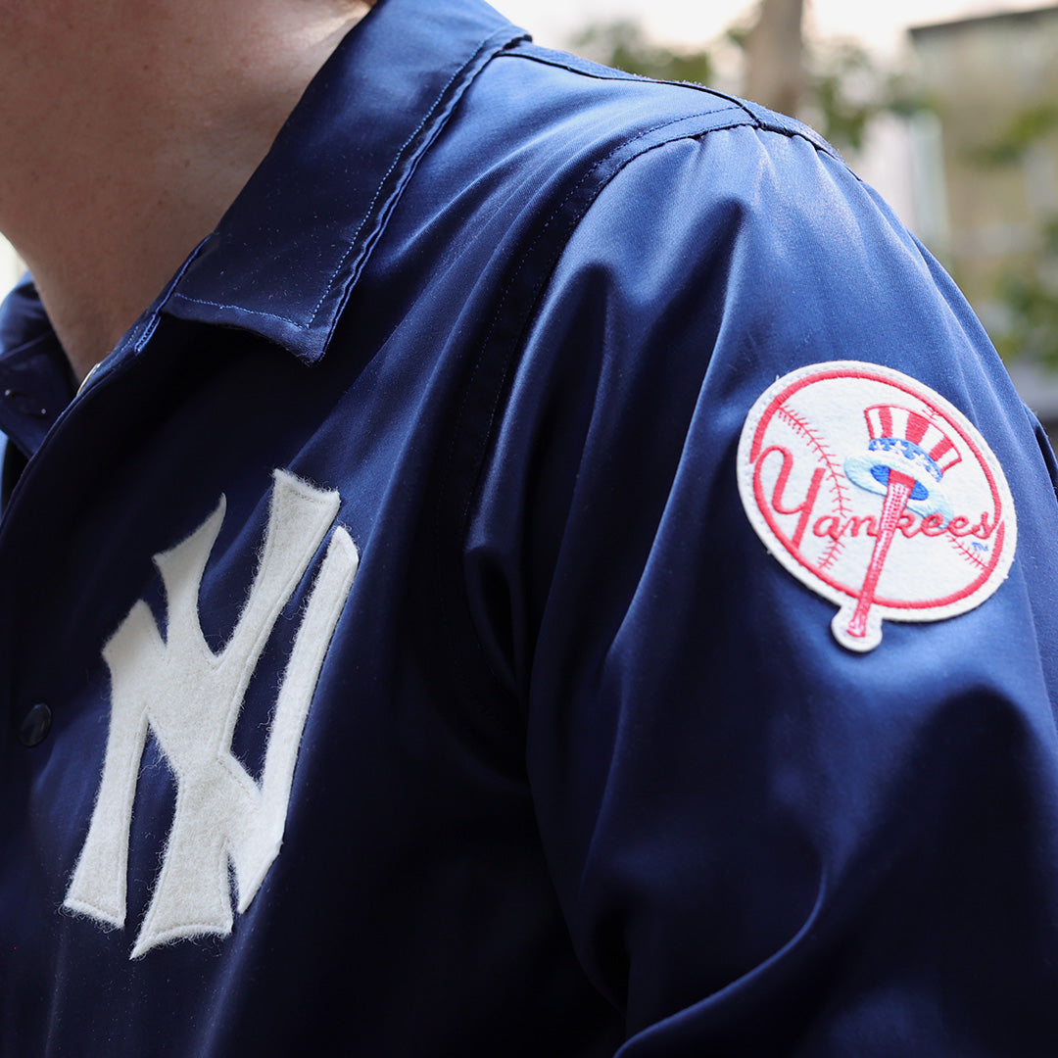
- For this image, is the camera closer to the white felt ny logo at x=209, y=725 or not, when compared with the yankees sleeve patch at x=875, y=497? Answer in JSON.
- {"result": false}
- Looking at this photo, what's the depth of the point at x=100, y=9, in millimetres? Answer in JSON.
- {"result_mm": 699}
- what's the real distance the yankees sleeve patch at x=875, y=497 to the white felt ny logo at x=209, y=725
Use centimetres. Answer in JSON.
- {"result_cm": 21.5}
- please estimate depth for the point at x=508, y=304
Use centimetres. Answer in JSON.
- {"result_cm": 58.2}
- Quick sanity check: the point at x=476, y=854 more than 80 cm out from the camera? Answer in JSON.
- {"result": false}
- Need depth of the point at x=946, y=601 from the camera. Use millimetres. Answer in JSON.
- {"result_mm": 508}
